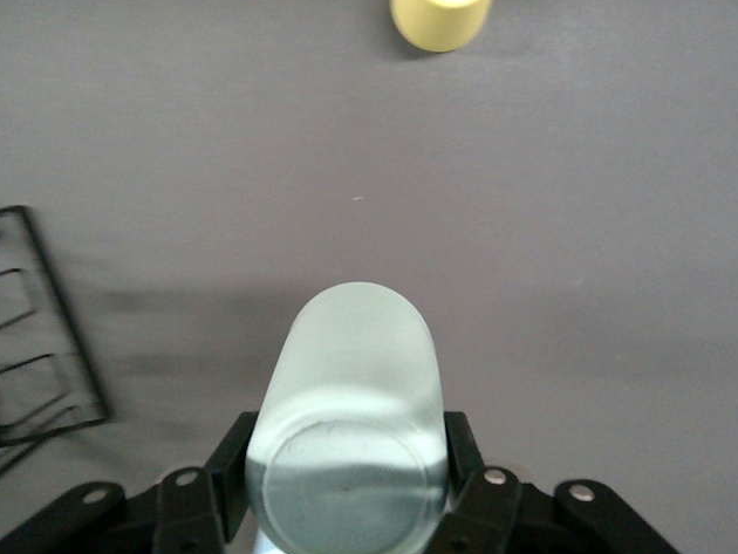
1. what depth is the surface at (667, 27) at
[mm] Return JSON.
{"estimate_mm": 358}
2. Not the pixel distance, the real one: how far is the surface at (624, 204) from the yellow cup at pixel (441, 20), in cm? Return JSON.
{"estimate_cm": 22.4}
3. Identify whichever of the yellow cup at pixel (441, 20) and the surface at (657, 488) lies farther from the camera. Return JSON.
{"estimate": "surface at (657, 488)"}
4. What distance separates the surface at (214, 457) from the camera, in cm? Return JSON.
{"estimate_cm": 12.8}
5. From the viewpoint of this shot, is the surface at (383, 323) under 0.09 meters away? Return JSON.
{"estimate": false}
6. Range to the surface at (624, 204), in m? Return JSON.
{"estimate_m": 0.394}
